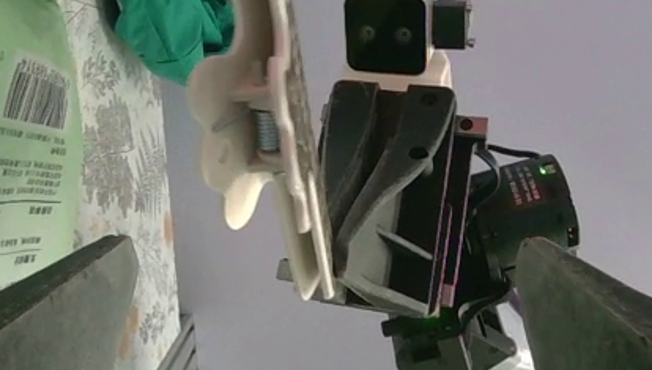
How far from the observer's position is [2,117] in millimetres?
279

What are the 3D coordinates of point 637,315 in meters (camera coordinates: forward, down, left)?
(0.097, 0.019, -0.045)

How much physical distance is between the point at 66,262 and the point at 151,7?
46.7cm

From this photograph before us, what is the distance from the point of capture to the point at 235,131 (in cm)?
15.7

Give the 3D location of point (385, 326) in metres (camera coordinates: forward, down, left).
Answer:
(0.410, 0.085, -0.036)

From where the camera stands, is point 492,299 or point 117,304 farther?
point 492,299

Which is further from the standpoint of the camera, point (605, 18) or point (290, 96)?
point (605, 18)

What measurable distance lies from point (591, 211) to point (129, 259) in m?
0.795

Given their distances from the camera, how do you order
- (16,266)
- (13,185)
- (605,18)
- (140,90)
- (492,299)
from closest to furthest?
(13,185) < (16,266) < (492,299) < (140,90) < (605,18)

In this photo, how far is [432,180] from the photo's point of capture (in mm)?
296

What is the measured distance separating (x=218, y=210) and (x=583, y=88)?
0.479 metres

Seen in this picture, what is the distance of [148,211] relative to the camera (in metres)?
0.676

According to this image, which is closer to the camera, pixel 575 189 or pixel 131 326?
pixel 131 326

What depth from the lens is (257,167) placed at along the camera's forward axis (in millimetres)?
165

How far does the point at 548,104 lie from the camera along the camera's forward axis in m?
0.833

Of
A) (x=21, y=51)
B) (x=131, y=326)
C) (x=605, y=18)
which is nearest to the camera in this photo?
(x=21, y=51)

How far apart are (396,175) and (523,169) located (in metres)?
0.134

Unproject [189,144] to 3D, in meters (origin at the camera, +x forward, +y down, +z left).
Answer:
(0.826, -0.050, 0.166)

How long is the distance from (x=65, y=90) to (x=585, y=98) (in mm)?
674

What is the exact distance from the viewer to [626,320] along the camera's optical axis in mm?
96

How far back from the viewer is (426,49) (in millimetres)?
328

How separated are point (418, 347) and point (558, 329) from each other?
0.936 ft

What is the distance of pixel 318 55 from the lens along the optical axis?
0.829 metres
